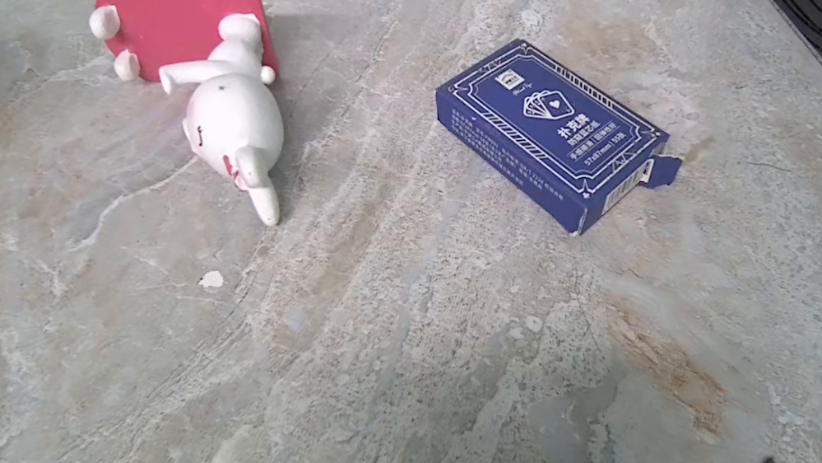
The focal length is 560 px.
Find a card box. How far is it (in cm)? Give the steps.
Position in the image: (550, 131)
Edges: (476, 63), (628, 192)
Span in pixels = √((628 - 476)² + (192 - 63)²) = 199 px
Physical span ≈ 9.5 cm
Distance = focal length × physical span / span in pixels = 560 × 9.5 / 199 = 26.7 cm
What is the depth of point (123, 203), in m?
0.237
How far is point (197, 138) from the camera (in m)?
0.232
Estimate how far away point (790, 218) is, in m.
0.253
